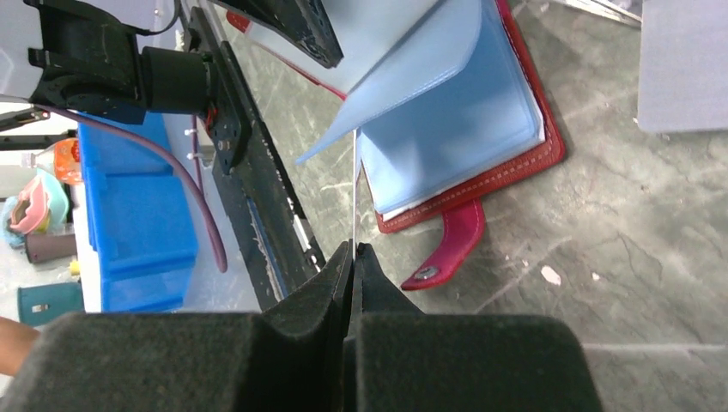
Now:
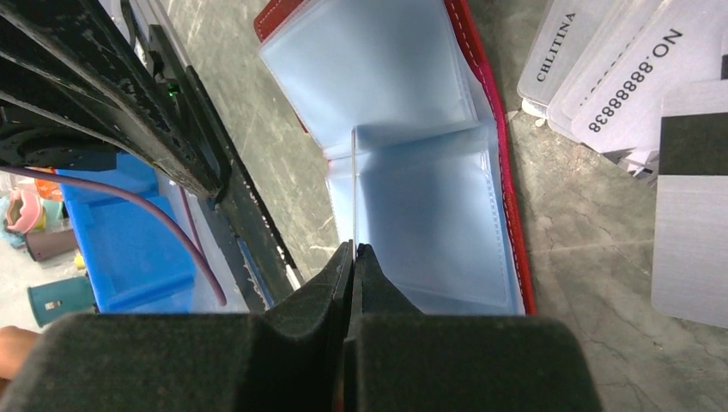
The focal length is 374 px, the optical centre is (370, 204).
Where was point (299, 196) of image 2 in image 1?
[316, 139]
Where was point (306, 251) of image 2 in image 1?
[316, 195]
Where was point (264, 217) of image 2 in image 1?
[278, 171]
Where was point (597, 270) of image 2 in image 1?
[592, 131]
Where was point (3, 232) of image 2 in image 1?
[5, 231]
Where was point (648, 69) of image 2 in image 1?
out of view
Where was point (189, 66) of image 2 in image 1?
[224, 41]
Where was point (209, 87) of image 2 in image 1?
[241, 56]
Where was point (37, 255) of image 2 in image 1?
[33, 257]
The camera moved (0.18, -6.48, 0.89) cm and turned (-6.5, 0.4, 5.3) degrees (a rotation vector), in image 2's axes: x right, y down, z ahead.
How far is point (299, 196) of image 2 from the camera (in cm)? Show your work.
Same point in image 1: (316, 139)
Lens distortion: small
Without the rotation = (316, 139) rotated by (6.5, -0.4, -5.3) degrees = (304, 100)
Parallax in y = 100 − 196 = -96 px
Pixels from centre = 100 − 204 = -104 px
Depth = (focal length × move down − pixels from centre × move ahead) / parallax = (374 × (-6.48) − (-104) × 0.89) / (-96) = (-2423.52 − (-92.56)) / (-96) = -2330.96 / (-96) = 24.3 cm
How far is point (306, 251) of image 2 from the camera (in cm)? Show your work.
Same point in image 1: (316, 195)
Lens distortion: small
Without the rotation = (316, 195) rotated by (6.5, -0.4, -5.3) degrees = (310, 157)
Parallax in y = 157 − 251 = -94 px
Pixels from centre = 157 − 204 = -47 px
Depth = (focal length × move down − pixels from centre × move ahead) / parallax = (374 × (-6.48) − (-47) × 0.89) / (-94) = (-2423.52 − (-41.83)) / (-94) = -2381.69 / (-94) = 25.3 cm
